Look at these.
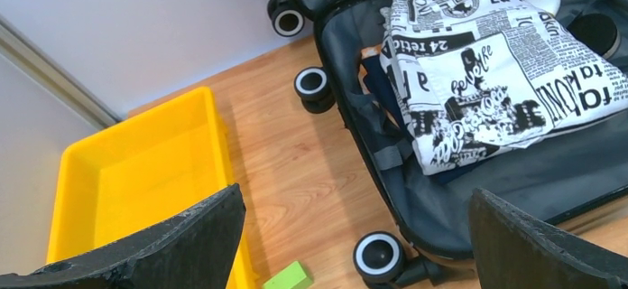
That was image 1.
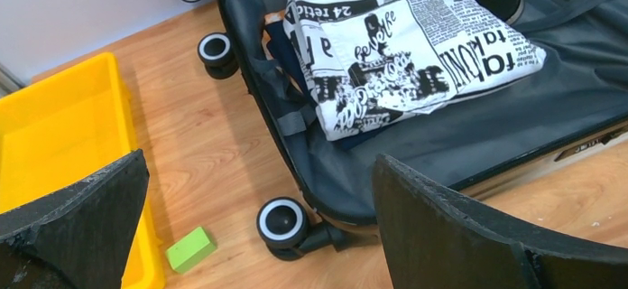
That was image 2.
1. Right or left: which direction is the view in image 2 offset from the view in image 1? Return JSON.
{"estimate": "right"}
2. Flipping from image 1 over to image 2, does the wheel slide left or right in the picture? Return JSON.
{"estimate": "left"}
